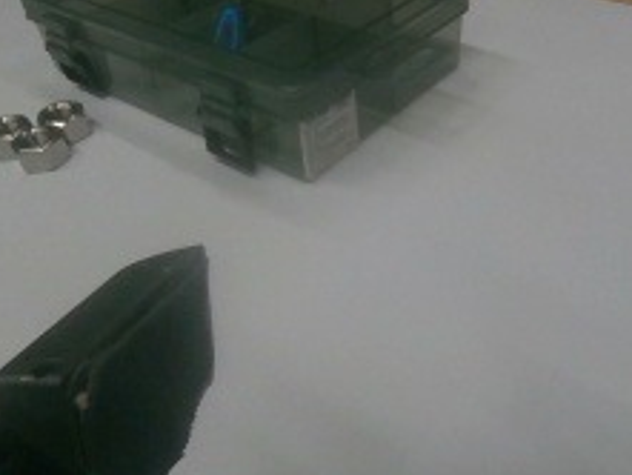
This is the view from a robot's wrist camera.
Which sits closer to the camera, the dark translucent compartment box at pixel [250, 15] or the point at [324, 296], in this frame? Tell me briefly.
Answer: That would be the point at [324, 296].
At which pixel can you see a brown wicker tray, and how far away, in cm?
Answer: The camera can't see the brown wicker tray from here.
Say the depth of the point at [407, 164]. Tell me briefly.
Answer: Estimated at 27.4 centimetres.
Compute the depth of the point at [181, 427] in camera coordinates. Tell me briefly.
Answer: It's roughly 8.0 centimetres from the lens.
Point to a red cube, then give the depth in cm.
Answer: I can't spot any red cube.
